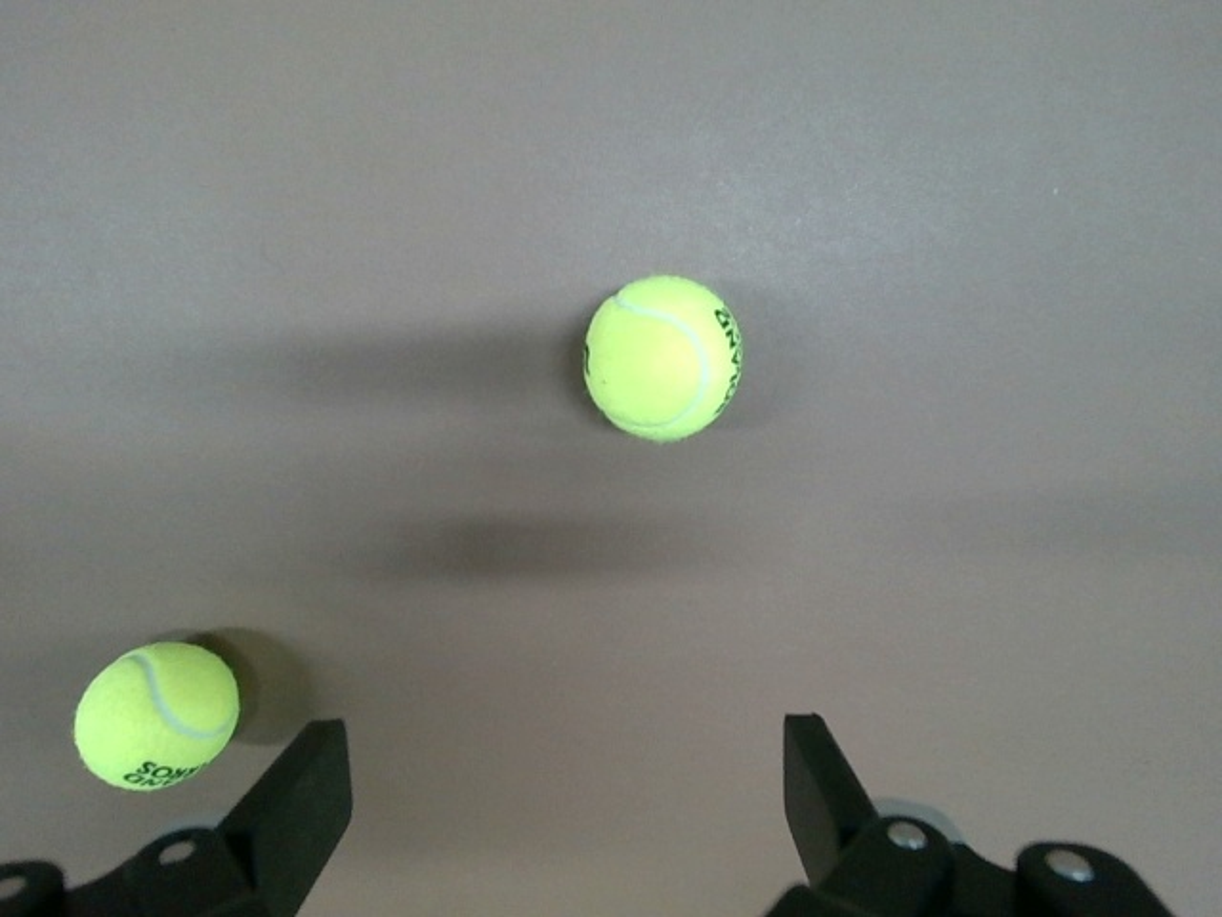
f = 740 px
The distance between the lens and the yellow-green tennis ball at pixel (663, 342) is 28.5 centimetres.
The true width of the yellow-green tennis ball at pixel (663, 342) is 6.3 centimetres.
